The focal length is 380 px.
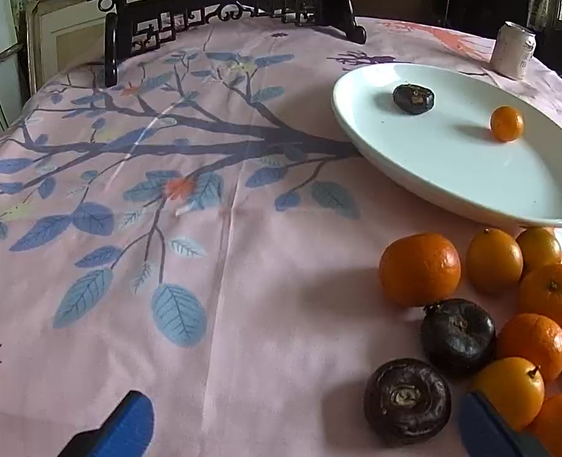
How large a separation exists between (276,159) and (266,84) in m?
0.148

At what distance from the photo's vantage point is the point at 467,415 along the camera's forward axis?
94mm

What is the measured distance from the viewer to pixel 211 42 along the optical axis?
52.1cm

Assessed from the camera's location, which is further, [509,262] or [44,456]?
[509,262]

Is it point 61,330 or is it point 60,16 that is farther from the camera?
point 60,16

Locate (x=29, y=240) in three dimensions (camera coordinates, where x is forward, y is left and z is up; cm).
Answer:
(23.8, 18.7, -0.2)

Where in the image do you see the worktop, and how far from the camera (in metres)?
(242, 295), 0.202 metres

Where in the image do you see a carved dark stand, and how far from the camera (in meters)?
[230, 11], 0.514 meters

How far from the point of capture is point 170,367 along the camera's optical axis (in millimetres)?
171

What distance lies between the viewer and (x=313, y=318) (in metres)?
0.192

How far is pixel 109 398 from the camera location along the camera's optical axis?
0.157 meters

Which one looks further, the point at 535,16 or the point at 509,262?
the point at 535,16

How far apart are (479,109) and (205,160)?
295 millimetres

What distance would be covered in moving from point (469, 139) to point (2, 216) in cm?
42.1

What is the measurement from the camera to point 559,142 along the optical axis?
0.307 metres

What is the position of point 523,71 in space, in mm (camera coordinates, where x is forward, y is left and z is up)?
(489, -383, 272)

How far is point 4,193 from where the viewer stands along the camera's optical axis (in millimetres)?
281

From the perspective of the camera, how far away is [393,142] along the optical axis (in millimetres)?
305

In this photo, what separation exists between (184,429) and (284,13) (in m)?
0.592
